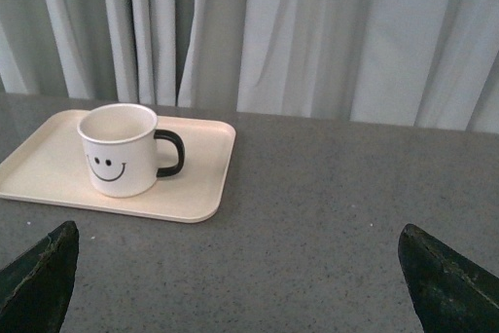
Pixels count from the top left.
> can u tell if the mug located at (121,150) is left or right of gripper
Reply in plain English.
Horizontally, the mug located at (121,150) is offset from the gripper to the left.
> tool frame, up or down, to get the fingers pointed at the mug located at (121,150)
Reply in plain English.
For pointing at the mug located at (121,150), the required vertical shift in the end effector's frame is down.
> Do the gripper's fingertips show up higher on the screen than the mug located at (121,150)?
No.
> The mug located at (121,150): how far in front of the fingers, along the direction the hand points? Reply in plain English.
Ignoring sideways offset, the mug located at (121,150) is ahead of the fingertips along the approach axis by 29.6 centimeters.
